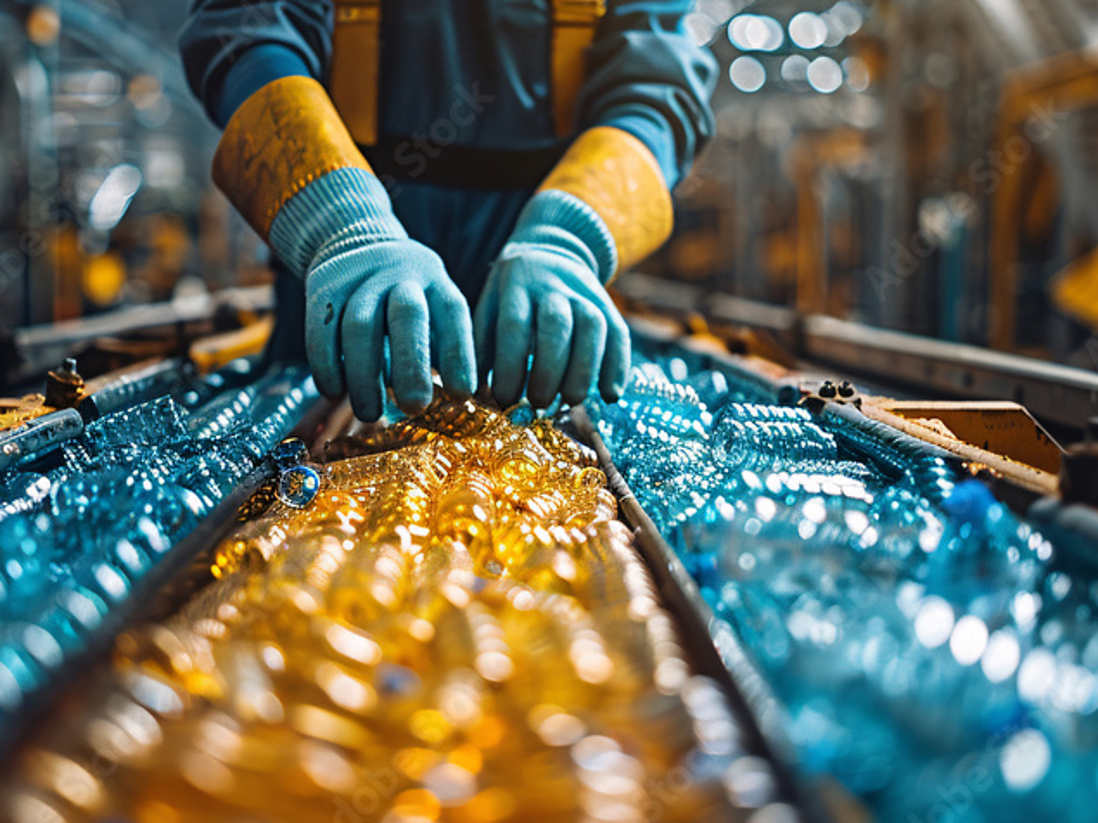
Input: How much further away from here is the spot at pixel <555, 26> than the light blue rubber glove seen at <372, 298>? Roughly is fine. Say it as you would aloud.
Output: Three hundred sixty-five millimetres
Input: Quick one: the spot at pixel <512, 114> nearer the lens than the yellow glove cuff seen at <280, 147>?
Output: No
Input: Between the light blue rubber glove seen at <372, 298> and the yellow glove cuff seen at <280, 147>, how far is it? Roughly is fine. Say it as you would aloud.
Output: Two hundred thirty millimetres
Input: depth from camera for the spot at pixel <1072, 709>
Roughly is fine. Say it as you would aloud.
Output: Five hundred eighty-three millimetres
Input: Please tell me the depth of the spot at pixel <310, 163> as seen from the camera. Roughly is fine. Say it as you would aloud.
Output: One thousand seventy-three millimetres
